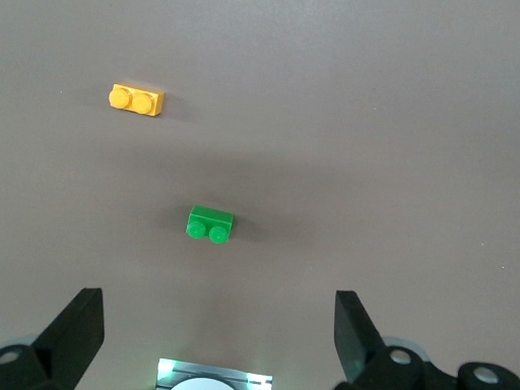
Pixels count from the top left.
How wide should I open the fingers to get around the green two-stud brick? Use a full sentence.
Edge to edge, the green two-stud brick spans 4.4 centimeters.

Roughly how long would you say the green two-stud brick is? Use a full sentence.
In the real world, the longest dimension of the green two-stud brick is about 6.3 centimeters.

Guess how far the yellow block is from the lens. Use a full sentence.
Looking through the camera, the yellow block is about 52.7 centimeters away.

Can you estimate how far the green two-stud brick near (210, 224) is from the yellow block near (136, 100)? Use a full sentence.
The actual distance between the yellow block and the green two-stud brick is close to 20.3 centimeters.

